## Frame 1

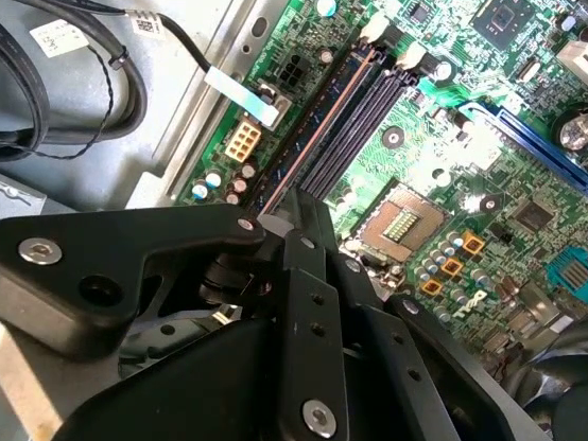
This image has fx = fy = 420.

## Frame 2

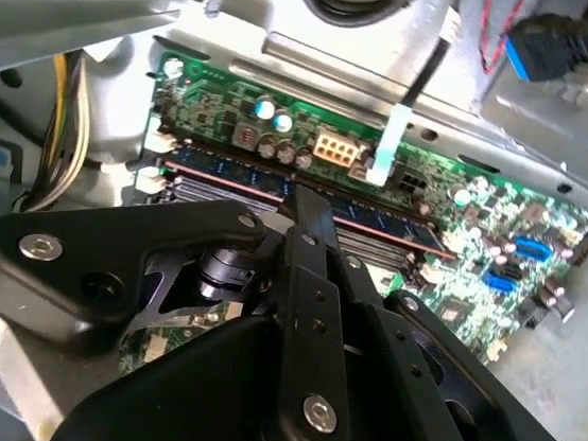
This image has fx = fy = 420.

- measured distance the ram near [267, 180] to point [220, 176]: 2.2 centimeters
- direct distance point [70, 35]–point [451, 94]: 17.9 centimeters
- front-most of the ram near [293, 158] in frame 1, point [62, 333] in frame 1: Point [62, 333] in frame 1
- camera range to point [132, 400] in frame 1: 5.8 centimeters
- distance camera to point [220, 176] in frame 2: 17.6 centimeters
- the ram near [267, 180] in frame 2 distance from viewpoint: 18.6 centimeters
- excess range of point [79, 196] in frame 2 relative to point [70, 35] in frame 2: 14.0 centimeters
